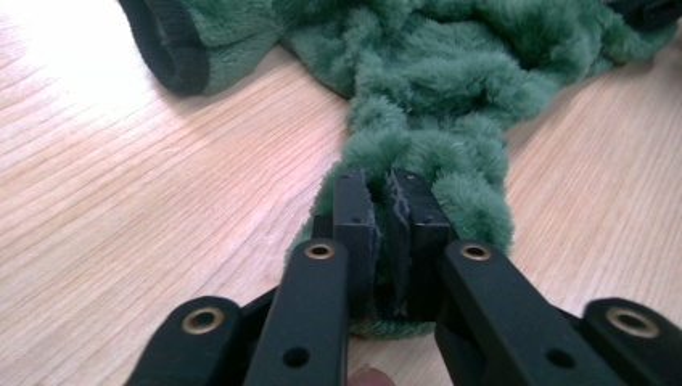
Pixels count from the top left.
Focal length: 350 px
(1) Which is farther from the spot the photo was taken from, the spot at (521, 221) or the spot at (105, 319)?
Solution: The spot at (521, 221).
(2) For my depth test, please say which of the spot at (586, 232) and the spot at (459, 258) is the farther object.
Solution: The spot at (586, 232).
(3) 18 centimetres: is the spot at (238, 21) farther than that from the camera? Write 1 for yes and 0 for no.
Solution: 0
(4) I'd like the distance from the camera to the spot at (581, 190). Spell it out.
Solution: Fourteen centimetres.
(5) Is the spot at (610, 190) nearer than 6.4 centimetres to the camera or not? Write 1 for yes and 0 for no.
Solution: 0
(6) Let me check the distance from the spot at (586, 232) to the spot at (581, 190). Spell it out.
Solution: Two centimetres.
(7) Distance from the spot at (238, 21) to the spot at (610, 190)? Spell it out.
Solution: Sixteen centimetres.
